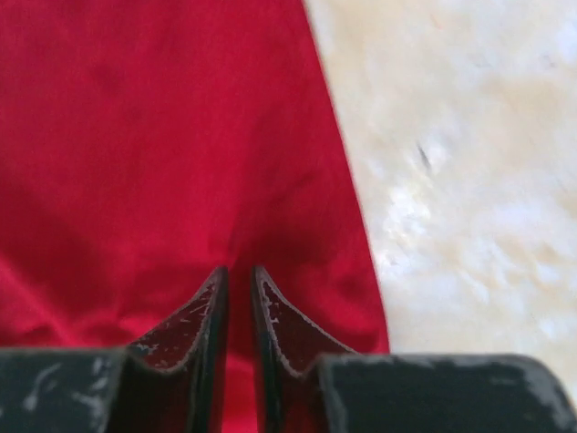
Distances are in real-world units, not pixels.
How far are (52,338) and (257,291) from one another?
11.6cm

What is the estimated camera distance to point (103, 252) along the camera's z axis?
0.16 meters

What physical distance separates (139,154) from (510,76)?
127 mm

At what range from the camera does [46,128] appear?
0.14m

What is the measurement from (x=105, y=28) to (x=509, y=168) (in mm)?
143

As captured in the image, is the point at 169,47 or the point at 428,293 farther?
the point at 428,293

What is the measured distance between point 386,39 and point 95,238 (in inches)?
5.13

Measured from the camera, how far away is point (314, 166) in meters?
0.14

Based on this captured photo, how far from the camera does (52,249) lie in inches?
6.17

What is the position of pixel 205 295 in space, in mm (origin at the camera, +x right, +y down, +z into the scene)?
(-23, 22, 107)

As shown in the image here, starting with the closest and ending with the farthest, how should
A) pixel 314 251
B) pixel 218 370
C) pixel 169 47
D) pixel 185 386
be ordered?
pixel 185 386 → pixel 218 370 → pixel 169 47 → pixel 314 251

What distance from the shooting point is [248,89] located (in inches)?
5.21

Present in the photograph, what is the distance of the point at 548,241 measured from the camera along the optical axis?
0.14 meters

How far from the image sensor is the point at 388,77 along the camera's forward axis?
0.426 ft

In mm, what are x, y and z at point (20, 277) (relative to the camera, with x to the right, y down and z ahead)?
(-116, 27, 159)

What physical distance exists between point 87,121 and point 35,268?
0.229 feet

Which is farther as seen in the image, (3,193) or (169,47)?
(3,193)

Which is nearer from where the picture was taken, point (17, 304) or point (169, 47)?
point (169, 47)

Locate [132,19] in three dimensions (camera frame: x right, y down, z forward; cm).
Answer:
(-5.2, -6.5, 12.6)

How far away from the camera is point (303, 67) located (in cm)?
12.9

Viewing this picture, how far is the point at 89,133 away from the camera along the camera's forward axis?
0.463 ft

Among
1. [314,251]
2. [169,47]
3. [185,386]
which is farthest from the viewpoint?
[314,251]
